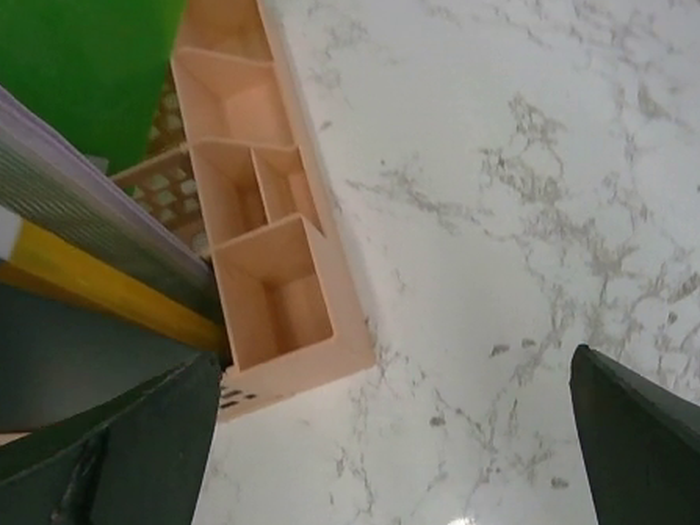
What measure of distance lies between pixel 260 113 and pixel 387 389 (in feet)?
0.78

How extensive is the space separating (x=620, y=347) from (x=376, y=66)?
29.2cm

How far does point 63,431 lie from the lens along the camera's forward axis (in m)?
0.10

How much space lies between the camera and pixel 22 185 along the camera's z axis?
275 millimetres

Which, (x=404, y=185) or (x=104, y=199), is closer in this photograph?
(x=104, y=199)

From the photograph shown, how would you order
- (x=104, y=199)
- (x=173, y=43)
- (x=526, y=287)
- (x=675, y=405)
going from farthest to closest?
(x=173, y=43) → (x=526, y=287) → (x=104, y=199) → (x=675, y=405)

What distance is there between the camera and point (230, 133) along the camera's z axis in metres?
0.50

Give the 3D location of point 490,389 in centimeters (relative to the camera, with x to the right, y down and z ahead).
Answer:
(9.3, 8.4, 39.6)

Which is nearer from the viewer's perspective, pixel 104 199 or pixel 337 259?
pixel 104 199

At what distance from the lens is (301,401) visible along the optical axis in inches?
17.05

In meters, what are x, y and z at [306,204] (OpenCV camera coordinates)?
(-0.032, -0.043, 0.467)

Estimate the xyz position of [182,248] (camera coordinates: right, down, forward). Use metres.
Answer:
(-0.097, -0.008, 0.368)

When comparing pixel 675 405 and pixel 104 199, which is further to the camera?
pixel 104 199

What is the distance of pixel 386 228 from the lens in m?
0.46

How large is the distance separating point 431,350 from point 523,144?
16.6cm

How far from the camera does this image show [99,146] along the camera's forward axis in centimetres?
46.2

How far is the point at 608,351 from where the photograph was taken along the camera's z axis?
381 millimetres

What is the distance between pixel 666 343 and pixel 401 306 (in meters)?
0.18

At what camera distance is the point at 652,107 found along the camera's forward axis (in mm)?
425

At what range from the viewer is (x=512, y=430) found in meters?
0.38

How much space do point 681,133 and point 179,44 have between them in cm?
37.0

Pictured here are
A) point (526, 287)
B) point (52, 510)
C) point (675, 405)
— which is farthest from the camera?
point (526, 287)

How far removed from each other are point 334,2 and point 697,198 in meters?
0.34
